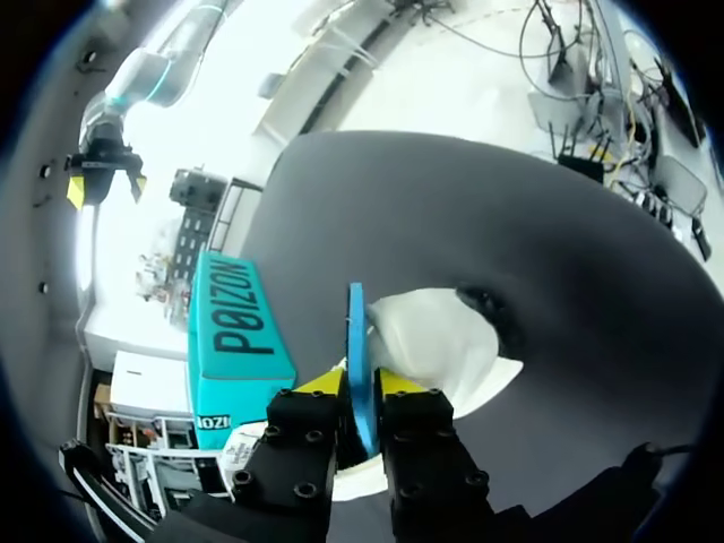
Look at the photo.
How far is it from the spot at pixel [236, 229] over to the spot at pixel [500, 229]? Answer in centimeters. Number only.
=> 314.3
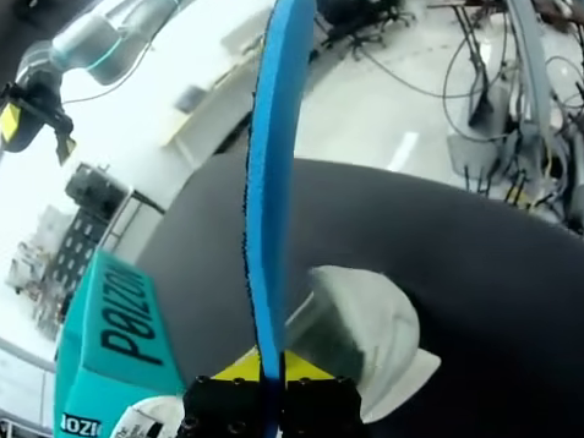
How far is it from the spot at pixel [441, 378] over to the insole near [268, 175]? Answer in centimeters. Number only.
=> 19.1
